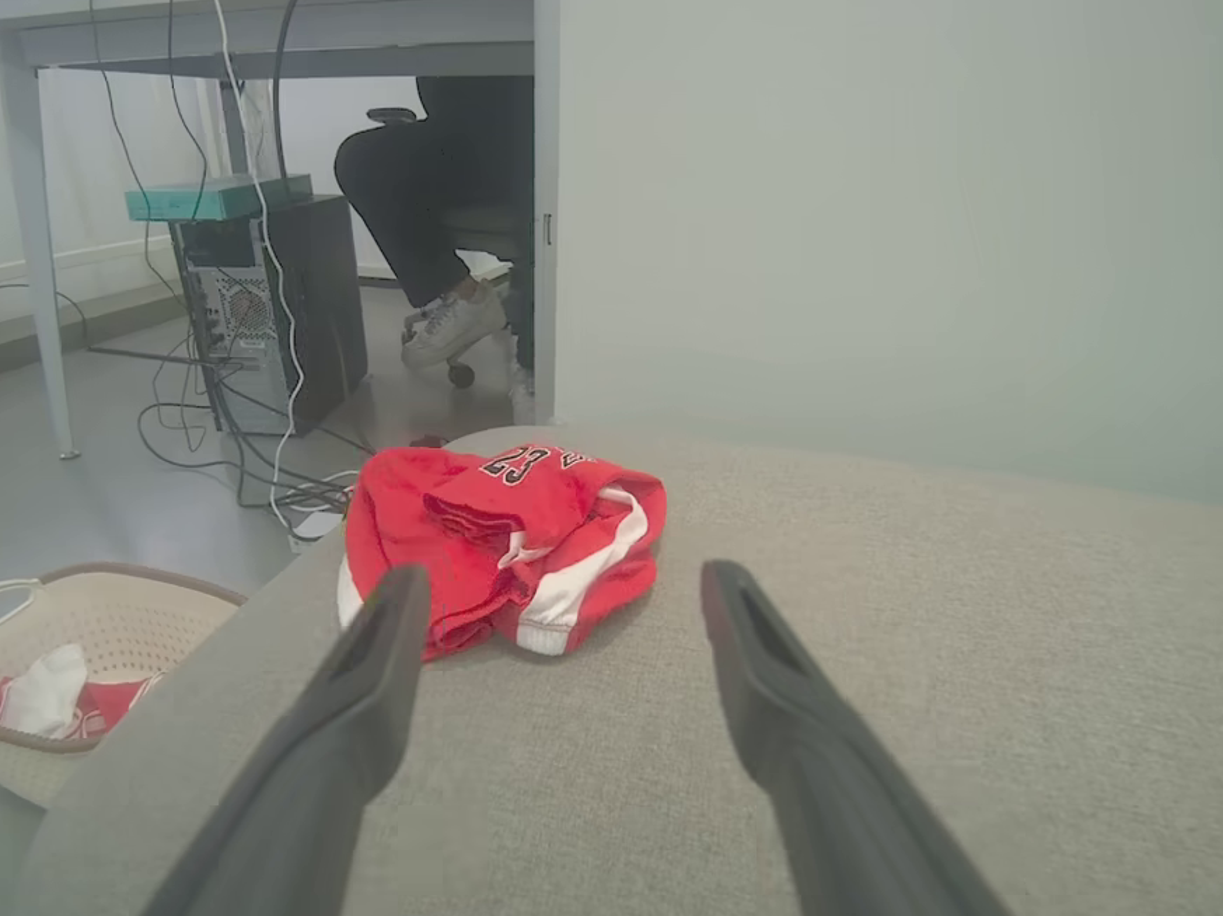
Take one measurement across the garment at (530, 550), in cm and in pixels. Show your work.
True size ≈ 17.4 cm
Opposite edges: (345, 555), (654, 548)
Size in pixels = sqrt((654 - 345)^2 + (555 - 548)^2) = 309 px
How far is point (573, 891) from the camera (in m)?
0.239
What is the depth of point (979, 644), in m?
0.326
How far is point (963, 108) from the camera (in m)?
0.665
